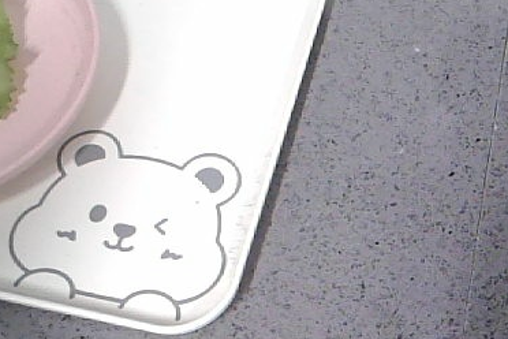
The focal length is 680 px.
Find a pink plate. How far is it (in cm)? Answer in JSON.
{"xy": [48, 3], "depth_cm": 41.5}
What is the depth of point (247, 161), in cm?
38.2
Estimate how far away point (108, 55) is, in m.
0.41
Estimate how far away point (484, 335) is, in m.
0.34
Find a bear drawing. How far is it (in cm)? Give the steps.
Position in the image: (123, 228)
Opposite edges: (36, 205), (219, 242)
Apparent size = sqrt((219 - 36)^2 + (242 - 205)^2) = 187 px
Actual size: about 10.1 cm
Distance from the camera = focal length * actual size / apparent size = 680 * 10.1 / 187 = 36.7 cm
